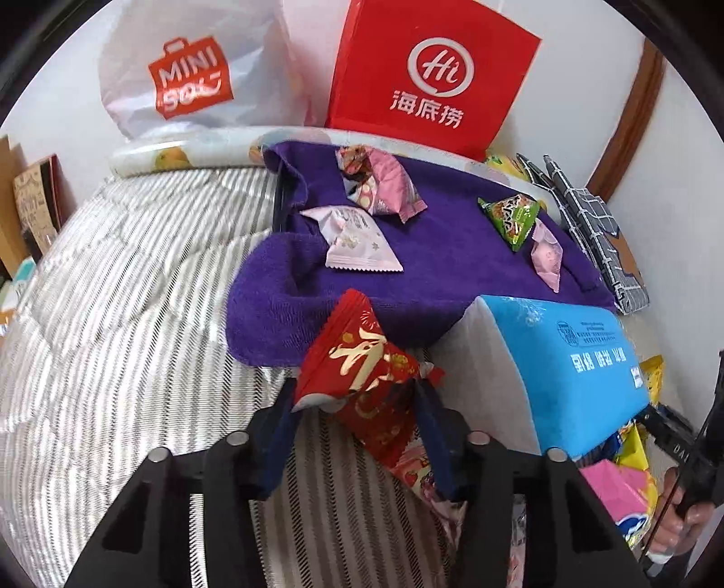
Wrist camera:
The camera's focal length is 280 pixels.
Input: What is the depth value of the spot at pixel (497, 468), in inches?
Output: around 2.4 in
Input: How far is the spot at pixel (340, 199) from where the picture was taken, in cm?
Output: around 23.0 cm
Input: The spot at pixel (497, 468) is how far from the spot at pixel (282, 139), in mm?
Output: around 292 mm
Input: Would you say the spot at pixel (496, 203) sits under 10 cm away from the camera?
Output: nope
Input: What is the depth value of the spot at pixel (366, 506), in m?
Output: around 0.102 m
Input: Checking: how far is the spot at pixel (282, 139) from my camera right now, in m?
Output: around 0.226 m
